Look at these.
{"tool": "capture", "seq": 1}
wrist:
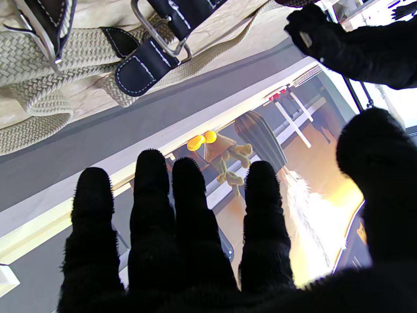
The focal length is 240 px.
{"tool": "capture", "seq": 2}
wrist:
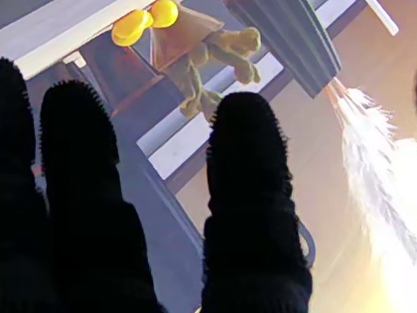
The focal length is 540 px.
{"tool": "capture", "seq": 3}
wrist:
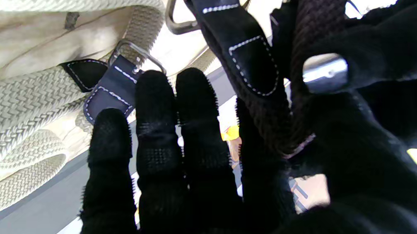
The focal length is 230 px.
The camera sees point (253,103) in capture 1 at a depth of 28.6 inches.
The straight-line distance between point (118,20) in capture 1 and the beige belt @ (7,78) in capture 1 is 4.3 inches.
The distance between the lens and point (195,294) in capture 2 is 20.0 inches.
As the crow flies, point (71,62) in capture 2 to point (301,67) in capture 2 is 12.1 inches.
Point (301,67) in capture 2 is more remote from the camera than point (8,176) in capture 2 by 22.9 inches.
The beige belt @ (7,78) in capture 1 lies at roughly 5.8 inches from the camera.
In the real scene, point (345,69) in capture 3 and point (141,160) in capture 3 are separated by 3.5 inches, point to point.
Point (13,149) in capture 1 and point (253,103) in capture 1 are 23.7 inches apart.
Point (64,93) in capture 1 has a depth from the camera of 11.4 inches.
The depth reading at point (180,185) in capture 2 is 20.8 inches.
